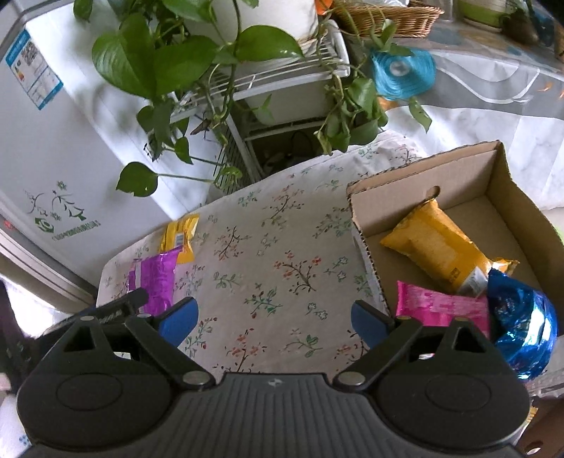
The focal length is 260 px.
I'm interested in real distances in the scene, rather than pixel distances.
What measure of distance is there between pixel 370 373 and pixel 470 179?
0.266 m

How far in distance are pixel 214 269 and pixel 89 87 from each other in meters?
0.292

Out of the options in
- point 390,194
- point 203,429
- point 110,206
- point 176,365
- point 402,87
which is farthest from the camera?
point 110,206

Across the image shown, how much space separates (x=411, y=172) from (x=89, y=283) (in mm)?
912

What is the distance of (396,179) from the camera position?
20.9 cm

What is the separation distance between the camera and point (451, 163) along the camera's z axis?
0.201m

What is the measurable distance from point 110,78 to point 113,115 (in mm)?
135

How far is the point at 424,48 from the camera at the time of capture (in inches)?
10.04

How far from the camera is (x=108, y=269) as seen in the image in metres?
0.404

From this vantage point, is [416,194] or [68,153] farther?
[68,153]

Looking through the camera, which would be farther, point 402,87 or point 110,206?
point 110,206

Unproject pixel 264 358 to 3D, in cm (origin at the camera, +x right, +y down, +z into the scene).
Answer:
(-0.9, 11.6, 23.9)

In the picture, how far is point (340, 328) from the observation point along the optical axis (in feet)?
0.768

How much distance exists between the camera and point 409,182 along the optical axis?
0.696 ft

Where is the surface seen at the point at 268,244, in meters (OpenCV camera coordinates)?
(-0.006, 0.005, 0.322)

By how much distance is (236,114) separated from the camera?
537mm

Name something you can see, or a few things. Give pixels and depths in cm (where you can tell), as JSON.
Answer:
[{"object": "pink packet", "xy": [441, 307], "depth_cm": 15.1}, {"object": "white wire rack", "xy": [282, 74]}, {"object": "blue foil packet", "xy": [522, 317]}, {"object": "cardboard box", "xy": [434, 176], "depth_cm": 21.2}, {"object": "yellow packet", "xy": [437, 247], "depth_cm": 19.0}]

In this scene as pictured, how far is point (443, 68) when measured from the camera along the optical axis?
0.850 ft
